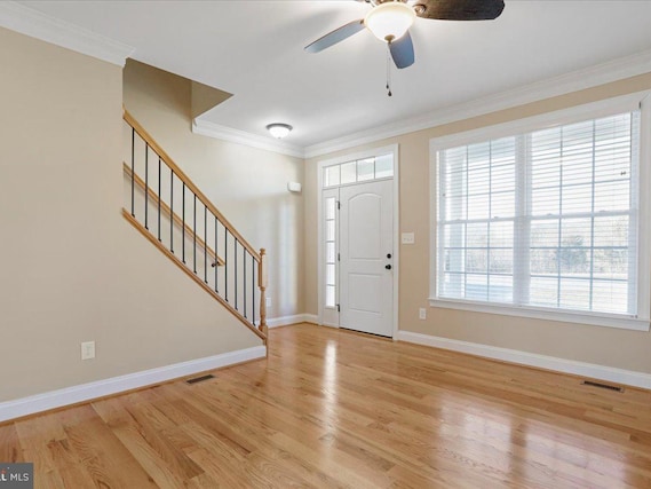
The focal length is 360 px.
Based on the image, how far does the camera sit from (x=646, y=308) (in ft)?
9.67

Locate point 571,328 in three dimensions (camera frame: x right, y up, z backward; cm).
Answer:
(221, -75, -332)

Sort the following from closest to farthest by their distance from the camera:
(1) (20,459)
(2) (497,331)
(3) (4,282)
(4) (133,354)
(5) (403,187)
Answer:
(1) (20,459)
(3) (4,282)
(4) (133,354)
(2) (497,331)
(5) (403,187)

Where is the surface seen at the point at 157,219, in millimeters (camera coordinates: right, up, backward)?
(-1820, 272, -3919)

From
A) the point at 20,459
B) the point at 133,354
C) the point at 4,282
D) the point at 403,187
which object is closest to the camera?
the point at 20,459

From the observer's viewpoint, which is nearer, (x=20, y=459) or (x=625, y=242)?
(x=20, y=459)

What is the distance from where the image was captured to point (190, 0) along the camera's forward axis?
89.0 inches

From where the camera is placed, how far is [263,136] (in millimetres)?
5023

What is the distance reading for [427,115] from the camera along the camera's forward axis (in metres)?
4.20

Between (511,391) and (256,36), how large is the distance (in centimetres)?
336

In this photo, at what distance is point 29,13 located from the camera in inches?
92.9

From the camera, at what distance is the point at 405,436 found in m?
2.21

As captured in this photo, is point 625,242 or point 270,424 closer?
point 270,424

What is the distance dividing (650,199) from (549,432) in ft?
6.68

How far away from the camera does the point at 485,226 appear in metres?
3.85

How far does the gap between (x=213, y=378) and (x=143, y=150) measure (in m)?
2.53

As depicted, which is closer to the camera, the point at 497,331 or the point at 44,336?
the point at 44,336

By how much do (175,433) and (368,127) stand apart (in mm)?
3934

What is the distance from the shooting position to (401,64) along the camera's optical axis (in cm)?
253

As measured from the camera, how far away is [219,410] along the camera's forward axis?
256 cm

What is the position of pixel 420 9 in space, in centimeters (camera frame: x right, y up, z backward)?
(51, 127, -198)

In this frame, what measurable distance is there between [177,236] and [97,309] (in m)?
1.48

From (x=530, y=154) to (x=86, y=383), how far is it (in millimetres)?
4271
